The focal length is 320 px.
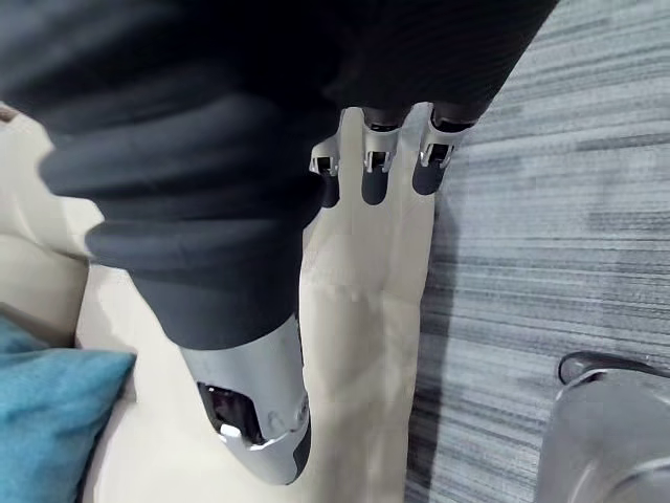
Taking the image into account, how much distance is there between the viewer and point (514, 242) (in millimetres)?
570

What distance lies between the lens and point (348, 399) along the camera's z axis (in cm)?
38.7

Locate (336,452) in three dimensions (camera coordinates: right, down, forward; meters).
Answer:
(0.011, 0.219, 0.368)

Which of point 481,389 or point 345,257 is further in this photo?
point 481,389

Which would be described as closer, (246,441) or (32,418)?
(246,441)

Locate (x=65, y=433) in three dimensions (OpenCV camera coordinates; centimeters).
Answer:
(-38.1, 24.7, 45.4)

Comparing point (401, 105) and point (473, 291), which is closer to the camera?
point (401, 105)

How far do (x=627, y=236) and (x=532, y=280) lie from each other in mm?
147

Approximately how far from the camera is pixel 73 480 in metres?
0.458

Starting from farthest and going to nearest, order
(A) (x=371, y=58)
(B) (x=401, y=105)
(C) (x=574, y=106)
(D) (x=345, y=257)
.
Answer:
(C) (x=574, y=106)
(D) (x=345, y=257)
(B) (x=401, y=105)
(A) (x=371, y=58)

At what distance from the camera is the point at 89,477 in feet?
1.497

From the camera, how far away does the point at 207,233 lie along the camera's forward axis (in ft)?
0.179

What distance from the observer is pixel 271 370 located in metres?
0.072

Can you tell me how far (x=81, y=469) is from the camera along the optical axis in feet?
1.526

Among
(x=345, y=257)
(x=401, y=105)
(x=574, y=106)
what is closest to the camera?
(x=401, y=105)

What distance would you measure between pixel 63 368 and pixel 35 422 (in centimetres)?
7.8

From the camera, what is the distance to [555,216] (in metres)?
0.544

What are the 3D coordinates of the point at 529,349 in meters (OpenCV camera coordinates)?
(0.343, 0.145, 0.536)

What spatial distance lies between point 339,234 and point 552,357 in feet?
1.384

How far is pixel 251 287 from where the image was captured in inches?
2.42

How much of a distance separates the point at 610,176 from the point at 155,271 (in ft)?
2.249

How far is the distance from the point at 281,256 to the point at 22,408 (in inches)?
23.82

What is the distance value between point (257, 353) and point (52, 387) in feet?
1.893
